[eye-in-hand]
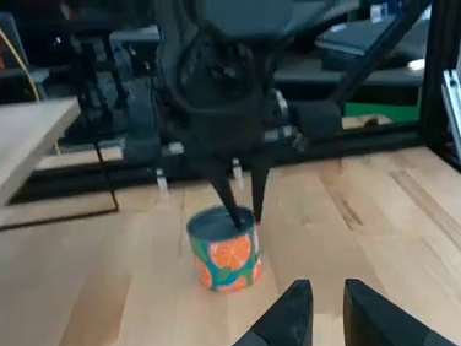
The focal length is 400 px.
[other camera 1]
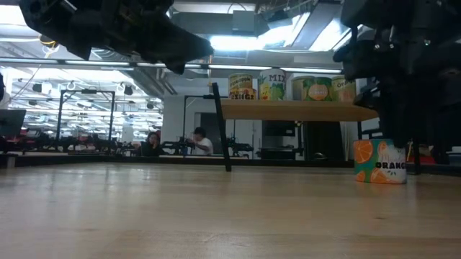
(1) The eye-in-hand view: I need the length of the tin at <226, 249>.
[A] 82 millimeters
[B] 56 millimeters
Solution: [A] 82 millimeters
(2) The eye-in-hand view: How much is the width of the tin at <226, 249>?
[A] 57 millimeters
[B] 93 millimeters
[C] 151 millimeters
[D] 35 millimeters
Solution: [A] 57 millimeters
